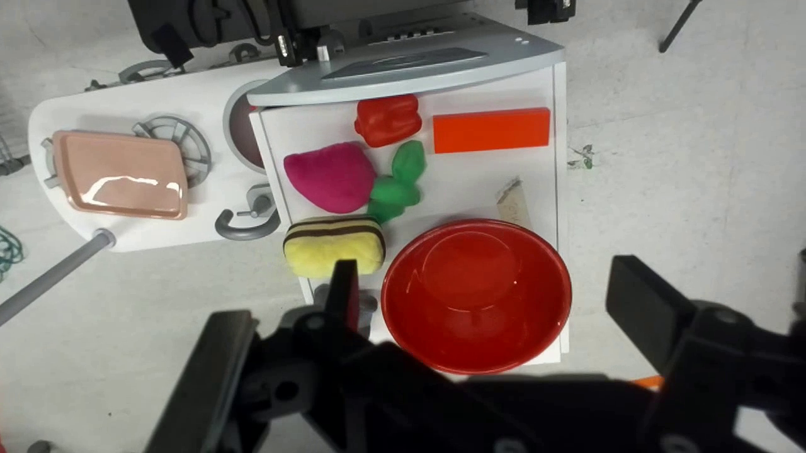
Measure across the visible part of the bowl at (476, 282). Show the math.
Real size: about 15.5 cm
Edge pixels: (381, 296), (570, 296)
Size in pixels = 570 - 381 = 189 px
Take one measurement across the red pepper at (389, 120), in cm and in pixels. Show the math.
Real size: about 4.9 cm
Edge pixels: (354, 125), (419, 117)
Size in pixels = sqrt((419 - 354)^2 + (125 - 117)^2) = 65 px
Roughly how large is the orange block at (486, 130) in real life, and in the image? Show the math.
Real size: about 8.9 cm
Edge pixels: (434, 134), (549, 126)
Size in pixels = sqrt((549 - 434)^2 + (134 - 126)^2) = 115 px
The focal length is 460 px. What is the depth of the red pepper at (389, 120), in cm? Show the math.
Depth = focal length * real size / size in pixels = 460 * 4.9 / 65 = 34.7 cm
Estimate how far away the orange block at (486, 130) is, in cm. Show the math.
Depth = focal length * real size / size in pixels = 460 * 8.9 / 115 = 35.6 cm
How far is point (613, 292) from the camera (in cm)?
16.0
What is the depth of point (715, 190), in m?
1.237
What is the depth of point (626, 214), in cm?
128.1
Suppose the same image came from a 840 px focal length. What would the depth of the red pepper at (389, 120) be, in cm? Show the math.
Depth = focal length * real size / size in pixels = 840 * 4.9 / 65 = 63.3 cm
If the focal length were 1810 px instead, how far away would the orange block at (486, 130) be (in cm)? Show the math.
Depth = focal length * real size / size in pixels = 1810 * 8.9 / 115 = 140.1 cm
